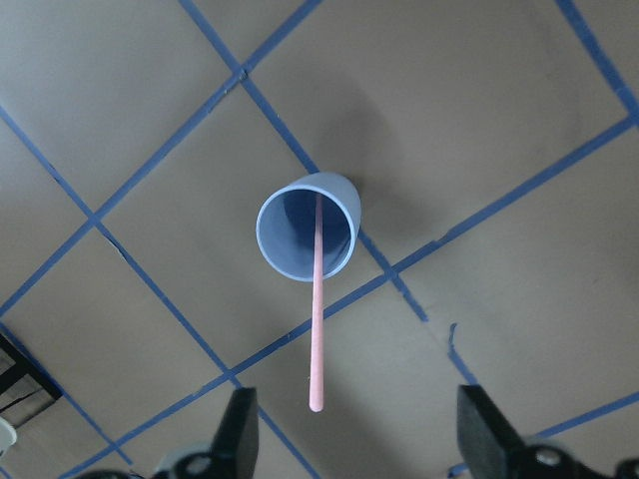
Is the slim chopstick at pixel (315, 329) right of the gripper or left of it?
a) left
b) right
a
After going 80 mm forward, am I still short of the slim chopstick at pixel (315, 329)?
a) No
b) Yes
b
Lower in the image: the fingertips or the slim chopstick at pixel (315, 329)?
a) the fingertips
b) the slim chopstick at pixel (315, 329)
a
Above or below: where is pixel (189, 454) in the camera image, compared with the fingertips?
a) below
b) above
a
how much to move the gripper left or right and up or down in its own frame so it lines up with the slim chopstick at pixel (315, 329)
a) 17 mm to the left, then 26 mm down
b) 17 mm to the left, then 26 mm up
a
